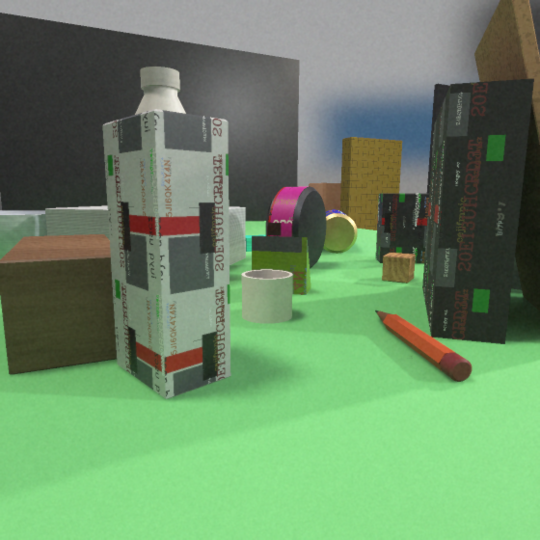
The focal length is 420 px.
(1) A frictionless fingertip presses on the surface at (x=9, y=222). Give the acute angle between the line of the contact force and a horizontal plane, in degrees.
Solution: 2
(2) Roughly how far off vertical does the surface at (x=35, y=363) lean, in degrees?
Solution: 0
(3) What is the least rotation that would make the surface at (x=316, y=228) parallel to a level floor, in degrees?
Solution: 90
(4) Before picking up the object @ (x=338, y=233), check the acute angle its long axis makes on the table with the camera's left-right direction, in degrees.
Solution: 84
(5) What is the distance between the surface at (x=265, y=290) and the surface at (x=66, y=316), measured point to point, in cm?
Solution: 11.0
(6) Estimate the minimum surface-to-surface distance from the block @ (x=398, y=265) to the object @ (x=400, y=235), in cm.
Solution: 8.1
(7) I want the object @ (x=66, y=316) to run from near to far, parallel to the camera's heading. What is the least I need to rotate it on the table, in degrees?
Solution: 25
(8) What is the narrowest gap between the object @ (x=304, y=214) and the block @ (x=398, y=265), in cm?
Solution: 7.7
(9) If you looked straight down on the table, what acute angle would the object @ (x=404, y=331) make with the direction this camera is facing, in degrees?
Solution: 8
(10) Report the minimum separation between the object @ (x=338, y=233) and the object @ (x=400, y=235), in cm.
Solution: 4.8
